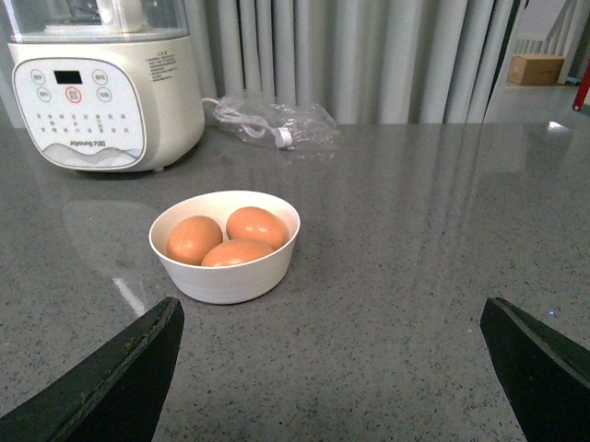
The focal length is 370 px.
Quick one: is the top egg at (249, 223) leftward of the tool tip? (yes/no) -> yes
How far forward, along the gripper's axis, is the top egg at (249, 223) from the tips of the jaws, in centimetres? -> 18.6
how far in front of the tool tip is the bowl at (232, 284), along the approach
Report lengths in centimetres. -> 12.3
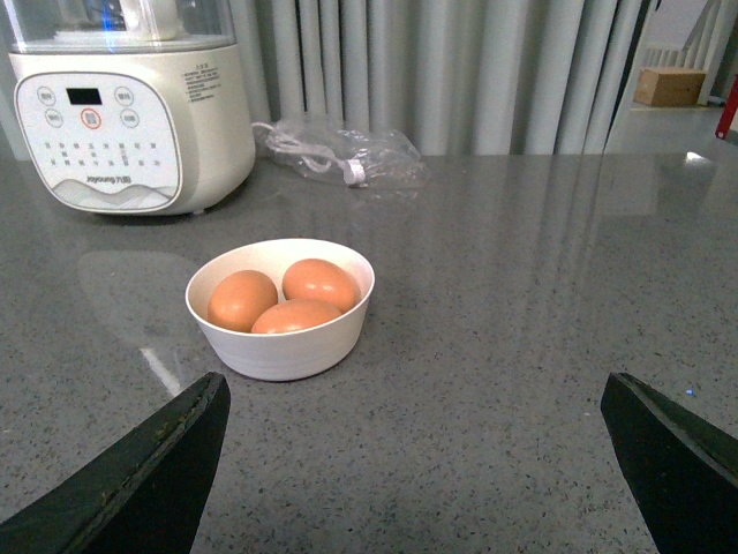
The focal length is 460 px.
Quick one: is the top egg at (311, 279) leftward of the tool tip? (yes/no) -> yes
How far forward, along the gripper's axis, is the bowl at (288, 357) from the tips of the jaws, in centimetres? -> 12.3
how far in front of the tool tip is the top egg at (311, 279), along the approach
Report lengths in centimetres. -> 18.6
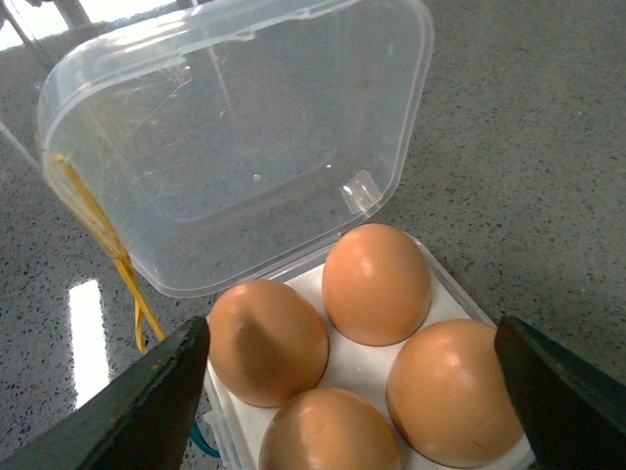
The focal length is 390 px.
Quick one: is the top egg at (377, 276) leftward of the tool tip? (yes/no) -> no
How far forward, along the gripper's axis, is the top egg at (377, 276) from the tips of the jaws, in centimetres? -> 3.1
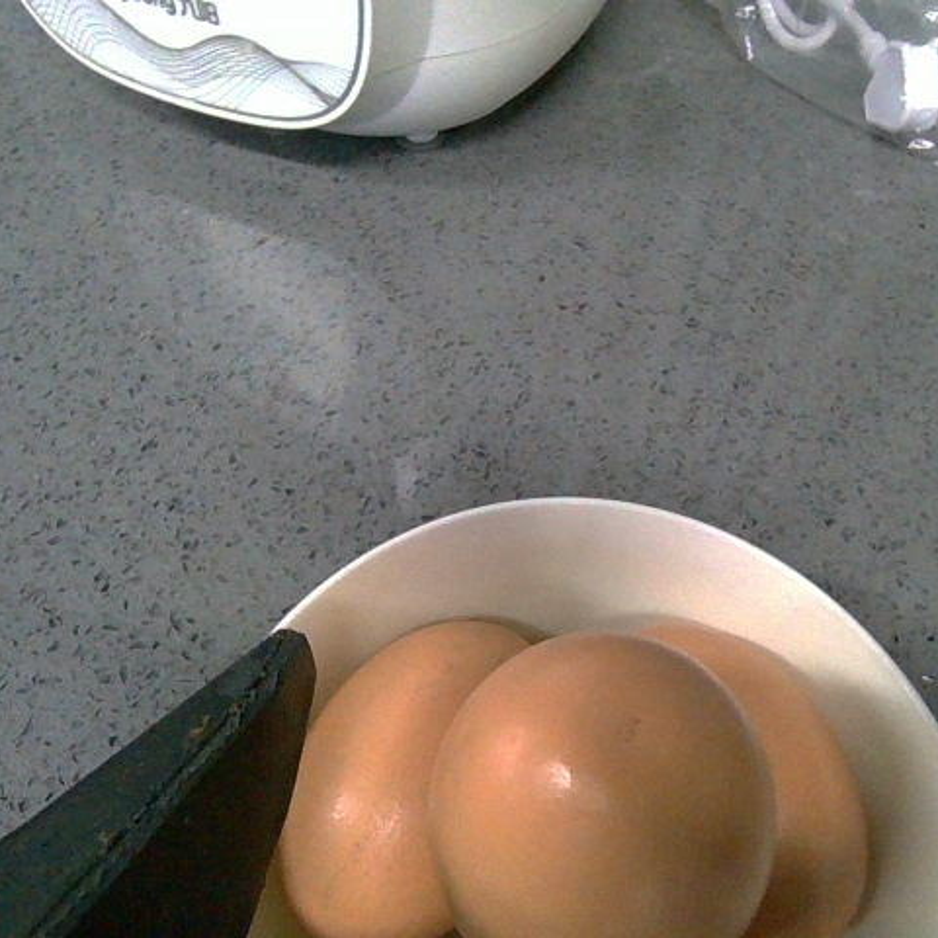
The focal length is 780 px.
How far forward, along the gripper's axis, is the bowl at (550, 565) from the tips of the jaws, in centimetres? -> 3.9
